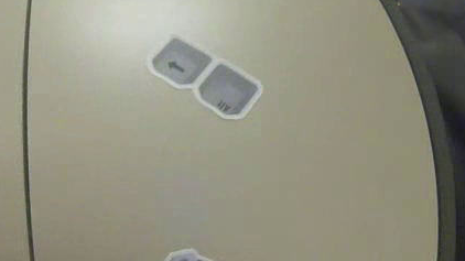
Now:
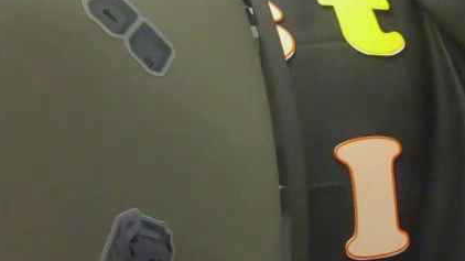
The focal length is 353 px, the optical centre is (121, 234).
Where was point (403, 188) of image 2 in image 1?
hidden
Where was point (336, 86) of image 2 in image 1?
hidden
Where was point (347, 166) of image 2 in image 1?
hidden
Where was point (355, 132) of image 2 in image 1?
hidden
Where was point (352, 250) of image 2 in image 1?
out of view
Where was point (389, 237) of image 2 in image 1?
out of view
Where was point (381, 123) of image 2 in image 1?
hidden
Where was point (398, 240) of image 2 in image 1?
out of view
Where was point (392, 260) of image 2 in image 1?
out of view
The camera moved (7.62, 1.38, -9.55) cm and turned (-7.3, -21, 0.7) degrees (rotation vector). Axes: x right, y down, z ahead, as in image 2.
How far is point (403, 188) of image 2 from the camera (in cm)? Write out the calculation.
Match in image 1: hidden, so can't triangulate
Estimated depth ≈ 59.1 cm
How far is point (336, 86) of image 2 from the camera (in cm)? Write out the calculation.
Match in image 1: hidden, so can't triangulate
Estimated depth ≈ 60.9 cm
